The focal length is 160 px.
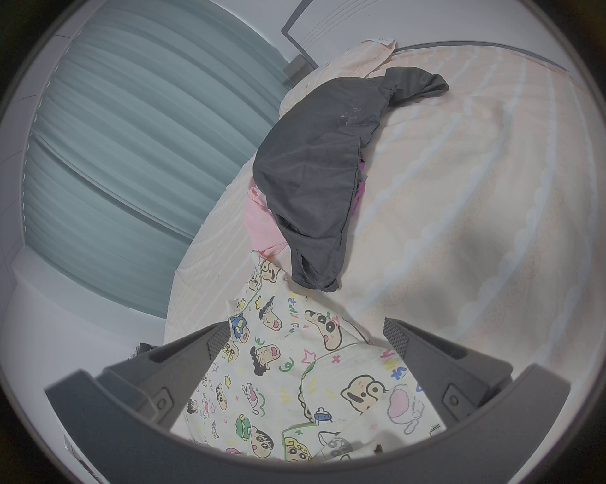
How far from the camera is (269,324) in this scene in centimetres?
21.8

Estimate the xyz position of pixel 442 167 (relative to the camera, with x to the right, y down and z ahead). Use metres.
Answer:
(0.166, -0.089, 0.145)

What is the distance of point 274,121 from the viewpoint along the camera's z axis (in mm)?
1123

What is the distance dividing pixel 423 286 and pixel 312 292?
127 millimetres

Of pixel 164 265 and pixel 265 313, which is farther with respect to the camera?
pixel 164 265

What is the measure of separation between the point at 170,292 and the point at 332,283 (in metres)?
2.118

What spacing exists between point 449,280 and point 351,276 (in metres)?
0.100

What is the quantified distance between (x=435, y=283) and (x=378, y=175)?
0.161 meters

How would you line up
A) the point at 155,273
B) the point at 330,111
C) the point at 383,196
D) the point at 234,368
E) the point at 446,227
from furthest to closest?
the point at 155,273 > the point at 330,111 > the point at 234,368 > the point at 383,196 > the point at 446,227

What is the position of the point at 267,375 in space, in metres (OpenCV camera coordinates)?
(-0.046, 0.179, 0.180)

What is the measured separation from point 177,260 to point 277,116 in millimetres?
1635

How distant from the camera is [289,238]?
0.210 m

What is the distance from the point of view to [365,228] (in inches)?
7.55

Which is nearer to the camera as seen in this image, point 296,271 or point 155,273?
point 296,271

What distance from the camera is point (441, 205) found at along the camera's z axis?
13.6 centimetres

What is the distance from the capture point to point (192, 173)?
3.571ft

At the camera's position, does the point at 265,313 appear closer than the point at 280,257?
Yes

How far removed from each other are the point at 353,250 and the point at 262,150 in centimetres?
25.0

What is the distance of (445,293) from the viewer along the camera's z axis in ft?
0.349

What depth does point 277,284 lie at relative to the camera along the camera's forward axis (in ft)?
0.759

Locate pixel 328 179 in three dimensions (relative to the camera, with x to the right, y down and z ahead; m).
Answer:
(0.036, -0.087, 0.215)

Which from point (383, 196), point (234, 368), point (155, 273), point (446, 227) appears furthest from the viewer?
point (155, 273)

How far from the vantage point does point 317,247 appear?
0.615 ft
